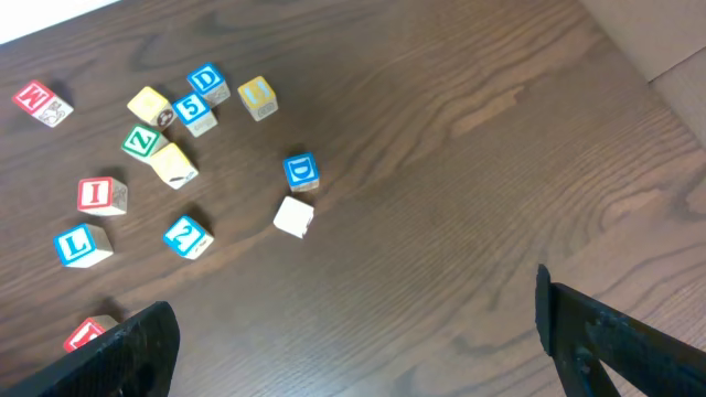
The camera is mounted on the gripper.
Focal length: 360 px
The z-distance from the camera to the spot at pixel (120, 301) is 35.5 centimeters.
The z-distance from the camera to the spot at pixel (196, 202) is 38.6 centimeters.
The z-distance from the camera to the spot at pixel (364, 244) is 38.7 centimeters.
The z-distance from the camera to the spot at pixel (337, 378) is 34.9 centimeters.
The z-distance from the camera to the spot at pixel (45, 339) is 34.2 centimeters.
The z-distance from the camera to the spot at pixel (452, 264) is 38.7 centimeters.
